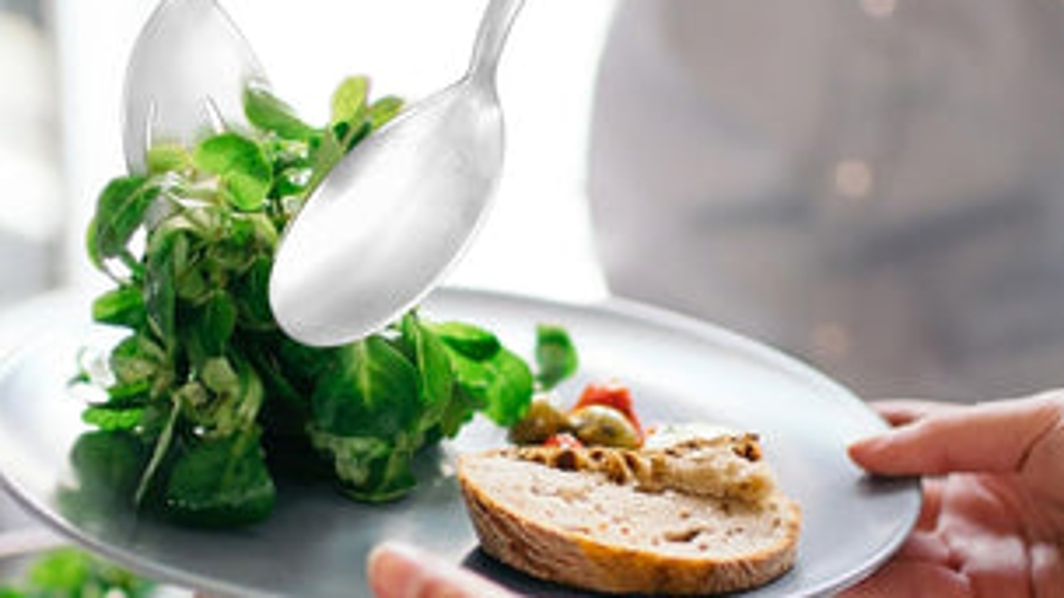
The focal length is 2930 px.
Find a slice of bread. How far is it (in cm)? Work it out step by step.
Pixel: (635, 515)
Edges: (467, 505), (799, 526)
Size in pixels = sqrt((799 - 467)^2 + (526 - 505)^2) = 333 px
True size ≈ 10.0 cm
Distance = focal length * true size / size in pixels = 2930 * 10.0 / 333 = 88.0 cm
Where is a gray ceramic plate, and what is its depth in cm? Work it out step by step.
Pixel: (432, 515)
Edges: (5, 480), (915, 487)
Size in pixels = sqrt((915 - 5)^2 + (487 - 480)^2) = 910 px
True size ≈ 28.0 cm
Distance = focal length * true size / size in pixels = 2930 * 28.0 / 910 = 90.2 cm
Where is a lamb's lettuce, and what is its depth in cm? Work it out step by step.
Pixel: (236, 354)
Edges: (96, 208), (421, 452)
Size in pixels = sqrt((421 - 96)^2 + (452 - 208)^2) = 406 px
True size ≈ 12.3 cm
Distance = focal length * true size / size in pixels = 2930 * 12.3 / 406 = 88.8 cm
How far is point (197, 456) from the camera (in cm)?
85.1
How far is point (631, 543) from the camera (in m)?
0.87
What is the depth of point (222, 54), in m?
0.98
